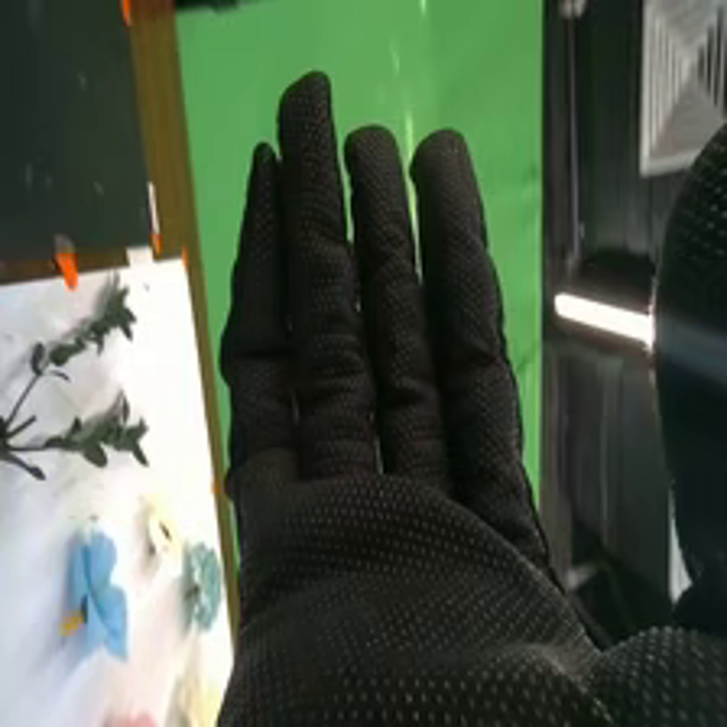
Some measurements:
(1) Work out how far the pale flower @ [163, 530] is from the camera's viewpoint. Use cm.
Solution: 31.6 centimeters
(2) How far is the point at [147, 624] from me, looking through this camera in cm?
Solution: 27.7 centimeters
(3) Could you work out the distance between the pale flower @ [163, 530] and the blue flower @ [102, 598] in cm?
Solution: 8.7 centimeters
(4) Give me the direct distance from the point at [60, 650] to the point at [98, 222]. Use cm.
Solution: 16.4 centimeters
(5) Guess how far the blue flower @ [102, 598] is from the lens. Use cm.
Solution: 22.9 centimeters
